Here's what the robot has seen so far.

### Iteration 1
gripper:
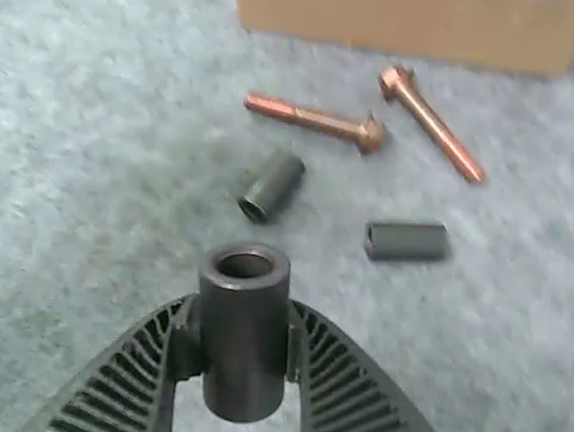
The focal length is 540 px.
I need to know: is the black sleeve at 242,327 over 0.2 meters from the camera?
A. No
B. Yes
A
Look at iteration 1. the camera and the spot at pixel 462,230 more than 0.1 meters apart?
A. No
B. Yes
B

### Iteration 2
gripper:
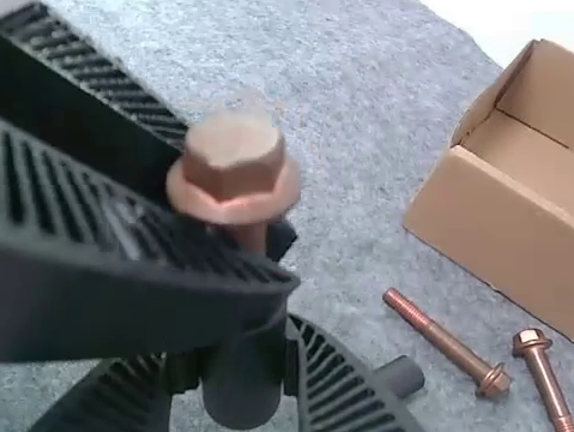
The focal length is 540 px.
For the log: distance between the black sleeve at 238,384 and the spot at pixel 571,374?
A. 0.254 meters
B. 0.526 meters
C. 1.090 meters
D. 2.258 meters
A
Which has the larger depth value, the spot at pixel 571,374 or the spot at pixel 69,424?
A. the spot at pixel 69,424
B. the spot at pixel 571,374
B
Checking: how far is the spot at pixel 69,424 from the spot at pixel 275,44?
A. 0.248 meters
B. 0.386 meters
B

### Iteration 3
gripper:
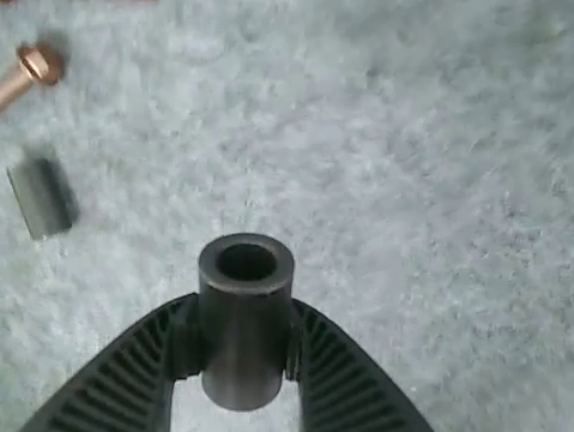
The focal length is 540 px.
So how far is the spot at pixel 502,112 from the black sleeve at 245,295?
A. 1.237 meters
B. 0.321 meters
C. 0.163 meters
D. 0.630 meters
C
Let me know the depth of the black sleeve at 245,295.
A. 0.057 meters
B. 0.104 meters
B

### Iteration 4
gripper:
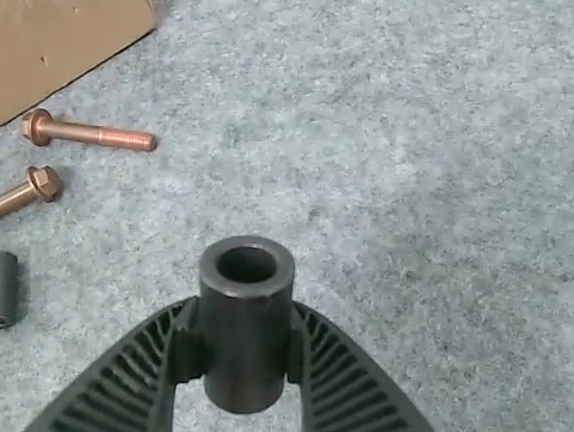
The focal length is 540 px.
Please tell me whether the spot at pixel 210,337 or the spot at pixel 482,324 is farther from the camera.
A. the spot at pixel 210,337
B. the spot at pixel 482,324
B
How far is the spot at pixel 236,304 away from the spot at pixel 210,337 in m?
0.013 meters.
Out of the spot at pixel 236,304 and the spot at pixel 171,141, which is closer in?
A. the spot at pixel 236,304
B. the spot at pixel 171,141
A
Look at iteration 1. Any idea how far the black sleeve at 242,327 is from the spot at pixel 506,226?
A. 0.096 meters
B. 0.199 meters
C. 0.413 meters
B
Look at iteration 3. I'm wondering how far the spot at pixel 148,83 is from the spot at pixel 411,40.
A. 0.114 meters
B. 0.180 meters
A
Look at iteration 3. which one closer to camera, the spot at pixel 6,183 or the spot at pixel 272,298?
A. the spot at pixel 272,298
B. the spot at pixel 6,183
A
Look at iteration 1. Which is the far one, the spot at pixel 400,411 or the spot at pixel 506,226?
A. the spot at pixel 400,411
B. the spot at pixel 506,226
B
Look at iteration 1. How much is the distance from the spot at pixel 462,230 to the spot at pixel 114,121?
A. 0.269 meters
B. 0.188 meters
B
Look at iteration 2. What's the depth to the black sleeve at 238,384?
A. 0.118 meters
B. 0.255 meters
A
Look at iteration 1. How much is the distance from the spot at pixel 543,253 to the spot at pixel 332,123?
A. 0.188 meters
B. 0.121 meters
B
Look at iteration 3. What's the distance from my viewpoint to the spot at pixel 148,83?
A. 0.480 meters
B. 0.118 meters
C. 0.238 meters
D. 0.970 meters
C
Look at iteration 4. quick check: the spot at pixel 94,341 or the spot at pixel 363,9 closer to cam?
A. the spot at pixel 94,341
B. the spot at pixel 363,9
A
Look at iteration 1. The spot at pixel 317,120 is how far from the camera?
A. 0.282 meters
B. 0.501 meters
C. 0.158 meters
A
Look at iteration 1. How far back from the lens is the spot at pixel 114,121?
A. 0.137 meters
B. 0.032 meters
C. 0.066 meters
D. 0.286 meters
D
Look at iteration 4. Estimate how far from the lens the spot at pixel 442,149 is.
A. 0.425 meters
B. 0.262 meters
B
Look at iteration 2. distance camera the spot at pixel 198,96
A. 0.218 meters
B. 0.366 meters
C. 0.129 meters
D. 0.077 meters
B
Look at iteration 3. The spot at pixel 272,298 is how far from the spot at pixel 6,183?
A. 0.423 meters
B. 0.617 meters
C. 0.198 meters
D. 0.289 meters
C
